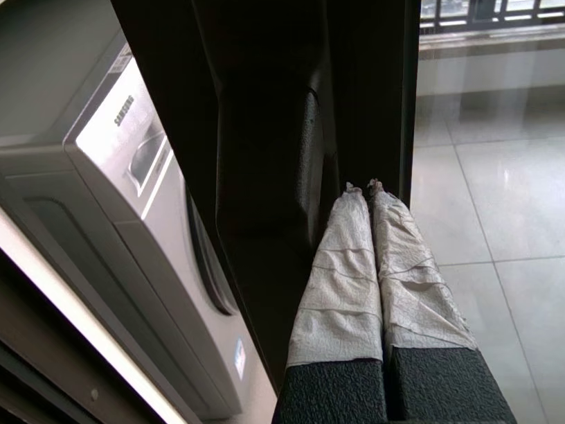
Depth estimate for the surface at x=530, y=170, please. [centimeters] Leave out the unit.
146.0
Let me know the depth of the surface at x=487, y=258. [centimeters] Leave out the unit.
127.3
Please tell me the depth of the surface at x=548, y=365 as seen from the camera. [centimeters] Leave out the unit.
104.8
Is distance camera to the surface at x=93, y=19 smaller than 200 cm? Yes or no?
Yes
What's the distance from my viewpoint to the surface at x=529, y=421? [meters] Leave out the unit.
0.969
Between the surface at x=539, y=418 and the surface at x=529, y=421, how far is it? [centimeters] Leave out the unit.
2.6
